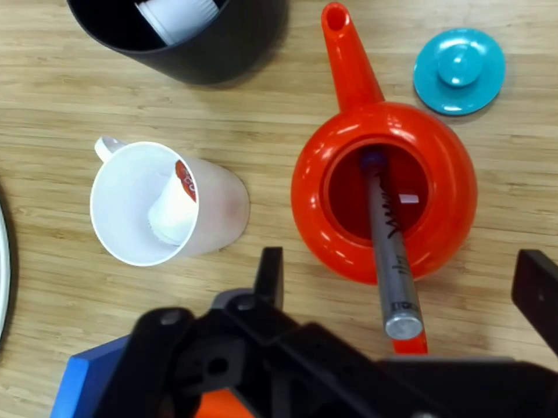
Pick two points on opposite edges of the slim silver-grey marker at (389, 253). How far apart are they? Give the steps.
Physical span ≈ 1.3 cm
Edges: (374, 256), (405, 251)
Apparent span = sqrt((405 - 374)^2 + (256 - 251)^2) = 31 px
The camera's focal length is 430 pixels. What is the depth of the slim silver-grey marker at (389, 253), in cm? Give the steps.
Distance from the camera = focal length * physical span / apparent span = 430 * 1.3 / 31 = 18.0 cm
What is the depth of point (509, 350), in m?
0.273
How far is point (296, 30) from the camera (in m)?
0.315
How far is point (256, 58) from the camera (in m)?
0.296
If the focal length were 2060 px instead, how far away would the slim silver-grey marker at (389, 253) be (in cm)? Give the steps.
Distance from the camera = focal length * physical span / apparent span = 2060 * 1.3 / 31 = 86.4 cm
